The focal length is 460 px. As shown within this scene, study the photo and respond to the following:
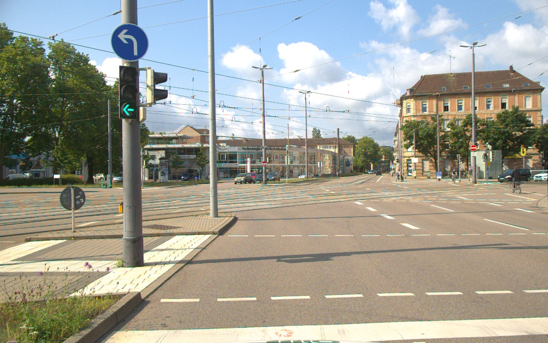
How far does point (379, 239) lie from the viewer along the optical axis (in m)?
11.3

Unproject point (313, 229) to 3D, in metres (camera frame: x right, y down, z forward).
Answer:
(1.00, 1.65, 13.22)

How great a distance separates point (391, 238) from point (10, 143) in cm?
5967

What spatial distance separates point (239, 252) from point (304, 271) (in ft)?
6.60

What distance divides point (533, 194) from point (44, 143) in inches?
2297

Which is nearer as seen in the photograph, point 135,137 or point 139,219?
point 139,219

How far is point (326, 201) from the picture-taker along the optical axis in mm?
23599

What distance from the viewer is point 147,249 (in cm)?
927

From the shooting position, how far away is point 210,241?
1044cm

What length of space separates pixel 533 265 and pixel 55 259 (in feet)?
28.4

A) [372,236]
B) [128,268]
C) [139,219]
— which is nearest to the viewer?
[128,268]

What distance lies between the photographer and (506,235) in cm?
1205

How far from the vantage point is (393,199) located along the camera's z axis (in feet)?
84.3

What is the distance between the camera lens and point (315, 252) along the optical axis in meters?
9.25

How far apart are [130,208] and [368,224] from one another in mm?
11793

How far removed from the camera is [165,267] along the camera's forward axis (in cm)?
753

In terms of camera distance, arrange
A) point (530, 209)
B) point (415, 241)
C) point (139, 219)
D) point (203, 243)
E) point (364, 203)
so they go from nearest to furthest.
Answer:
point (203, 243)
point (415, 241)
point (139, 219)
point (530, 209)
point (364, 203)

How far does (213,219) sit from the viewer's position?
47.6 feet

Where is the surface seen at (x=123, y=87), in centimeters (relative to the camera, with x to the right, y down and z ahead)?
(-2616, -1313, 7788)

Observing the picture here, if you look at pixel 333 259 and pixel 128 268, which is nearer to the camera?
pixel 128 268

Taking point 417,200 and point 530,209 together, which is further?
point 417,200

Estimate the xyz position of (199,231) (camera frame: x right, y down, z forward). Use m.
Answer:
(-2.02, 1.52, 11.79)

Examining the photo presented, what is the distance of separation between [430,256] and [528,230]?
606 centimetres
